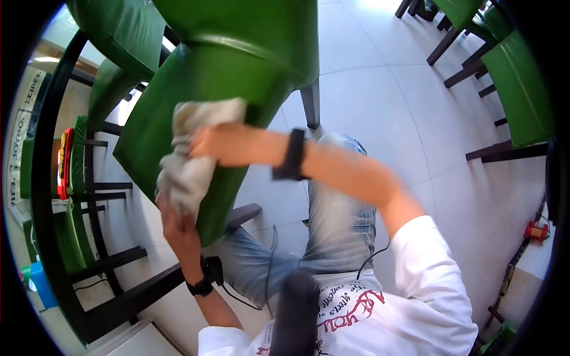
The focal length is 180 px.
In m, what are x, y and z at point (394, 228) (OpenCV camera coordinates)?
(0.167, 0.071, 0.225)

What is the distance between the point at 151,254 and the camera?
0.921 meters

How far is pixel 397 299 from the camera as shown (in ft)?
0.533

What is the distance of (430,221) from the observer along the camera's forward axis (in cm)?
19.2

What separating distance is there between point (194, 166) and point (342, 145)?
12.43 inches

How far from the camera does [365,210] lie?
386 mm

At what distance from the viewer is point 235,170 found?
33.7 centimetres

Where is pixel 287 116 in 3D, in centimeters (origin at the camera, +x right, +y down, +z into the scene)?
(2.7, -27.0, 74.2)

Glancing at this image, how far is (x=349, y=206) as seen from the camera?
38.5cm

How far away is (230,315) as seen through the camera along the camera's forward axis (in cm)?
31.2

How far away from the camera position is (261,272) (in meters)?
0.454

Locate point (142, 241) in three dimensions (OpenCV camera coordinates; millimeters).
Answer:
(-933, 411, 920)

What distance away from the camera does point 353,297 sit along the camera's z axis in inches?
9.24
